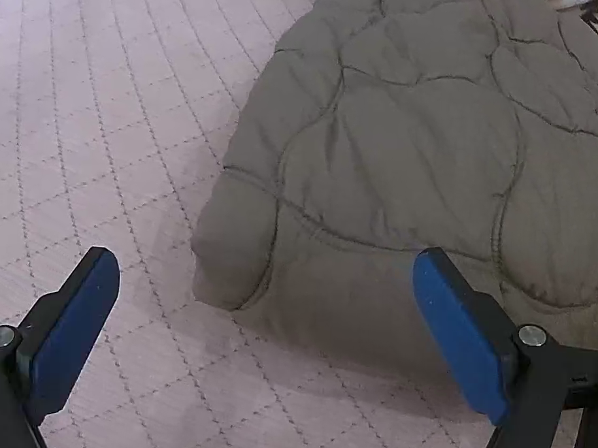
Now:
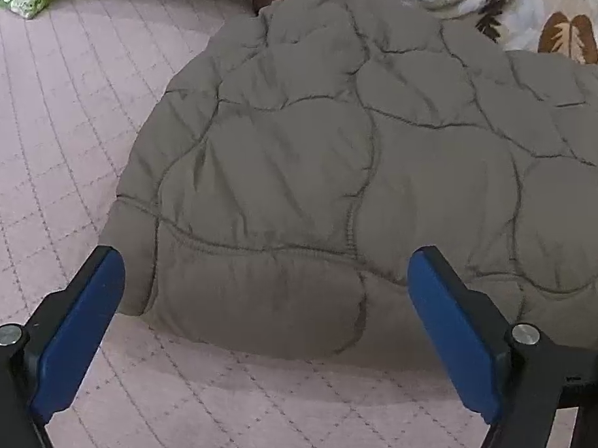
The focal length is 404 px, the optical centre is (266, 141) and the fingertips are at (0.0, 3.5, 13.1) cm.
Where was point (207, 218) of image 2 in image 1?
[342, 206]
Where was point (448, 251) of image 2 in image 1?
[584, 268]
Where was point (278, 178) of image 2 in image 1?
[425, 166]
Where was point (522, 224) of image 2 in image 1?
out of view
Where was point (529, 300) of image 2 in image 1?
out of view
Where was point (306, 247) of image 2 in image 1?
[454, 251]
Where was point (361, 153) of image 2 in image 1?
[509, 148]
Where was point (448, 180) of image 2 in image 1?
[585, 191]
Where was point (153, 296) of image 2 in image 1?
[261, 292]
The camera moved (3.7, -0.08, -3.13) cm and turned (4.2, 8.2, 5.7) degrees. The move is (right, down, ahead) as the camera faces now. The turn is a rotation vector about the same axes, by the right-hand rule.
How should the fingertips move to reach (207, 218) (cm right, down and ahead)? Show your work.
Same point in image 1: (342, 206)
Lens distortion: small
Corrected for the turn = (342, 206) rotated by (-4.2, -8.2, -5.7) degrees = (292, 230)
Disparity in x = 292 - 207 = 85 px
Pixels from centre = 292 - 266 = 26 px
Depth = (focal length × move right - pixels from centre × move ahead) / disparity = (404 × 3.7 - 26 × (-3.13)) / 85 = (1494.8 - (-81.38)) / 85 = 1576.18 / 85 = 18.5 cm
Right of the camera = (x - centre x) × depth / focal length = (207 - 266) × 18.5 / 404 = -2.7 cm
Down from the camera = (y - centre y) × depth / focal length = (218 - 141) × 18.5 / 404 = 3.5 cm
Offset = (right, down, depth) - fingertips = (-2.7, 3.5, 18.5) - (0.0, 3.5, 13.1) = (-2.7, 0.0, 5.4) cm
Between the fingers? no
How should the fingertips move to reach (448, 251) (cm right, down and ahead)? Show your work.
Same point in image 1: (584, 268)
Lens distortion: too large to triangulate
Depth by eye ≈ 17.1 cm
Right of the camera ≈ 8.5 cm
Down from the camera ≈ 5.2 cm
Offset = (right, down, depth) - fingertips = (8.5, 5.2, 17.1) - (0.0, 3.5, 13.1) = (8.5, 1.7, 4.0) cm
Between the fingers? no
